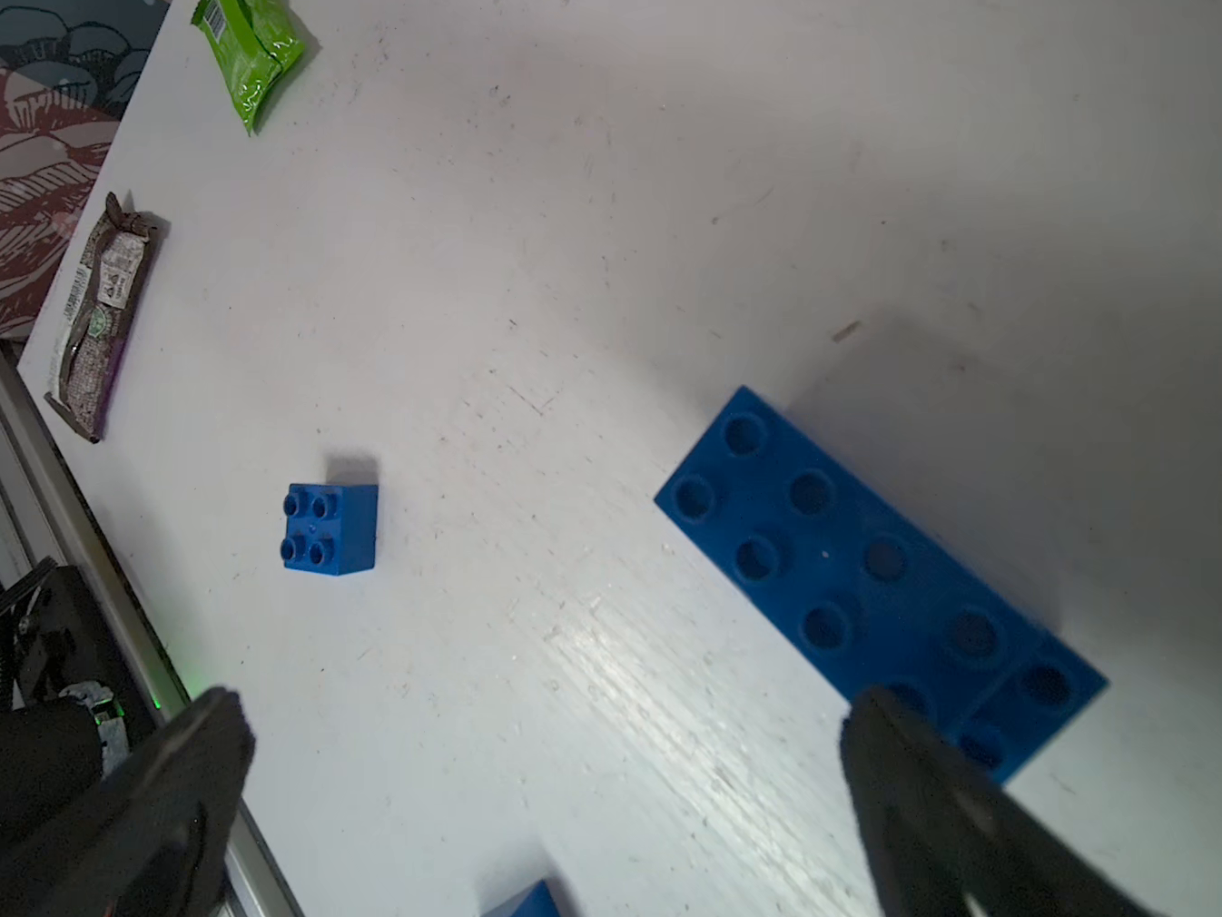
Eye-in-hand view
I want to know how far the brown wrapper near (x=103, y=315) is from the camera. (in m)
0.346 meters
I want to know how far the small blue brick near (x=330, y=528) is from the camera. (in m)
0.238 meters
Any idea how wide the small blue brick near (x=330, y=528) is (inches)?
1.4 inches
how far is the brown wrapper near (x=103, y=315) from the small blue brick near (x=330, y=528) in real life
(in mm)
217 millimeters
